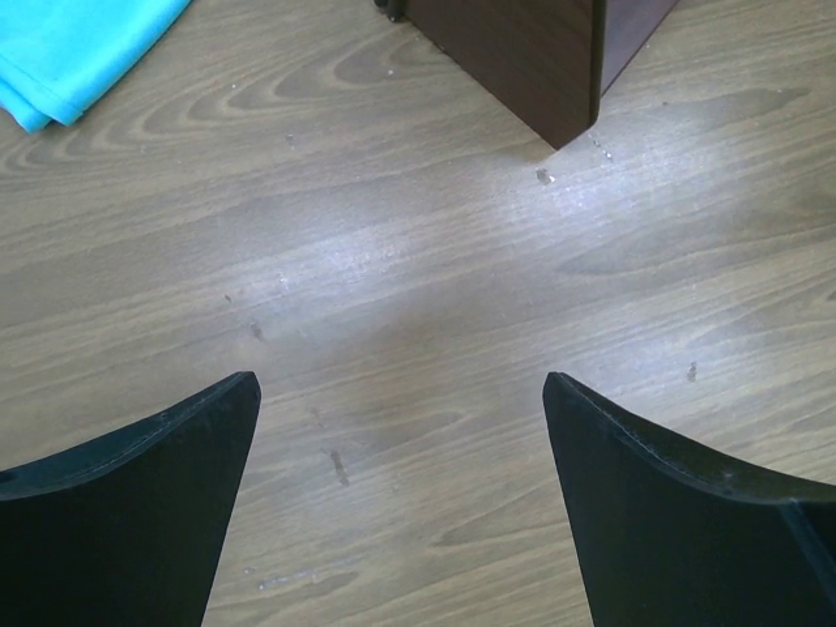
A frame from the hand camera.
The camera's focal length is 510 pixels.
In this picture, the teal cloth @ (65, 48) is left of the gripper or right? Left.
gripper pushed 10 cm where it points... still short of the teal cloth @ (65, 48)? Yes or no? yes
